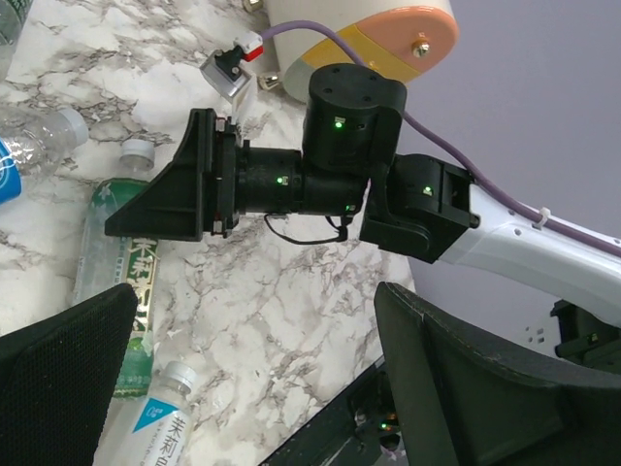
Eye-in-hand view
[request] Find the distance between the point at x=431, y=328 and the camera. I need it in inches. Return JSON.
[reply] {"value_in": 4.0}
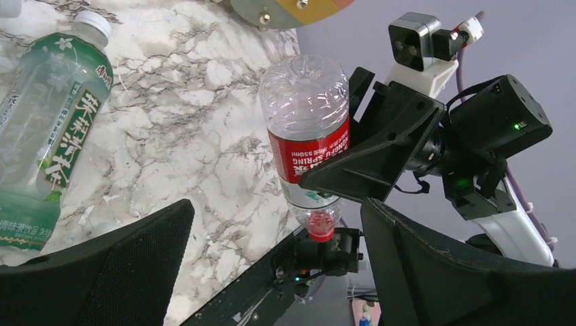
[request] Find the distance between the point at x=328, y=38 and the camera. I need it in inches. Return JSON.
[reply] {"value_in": 33.1}
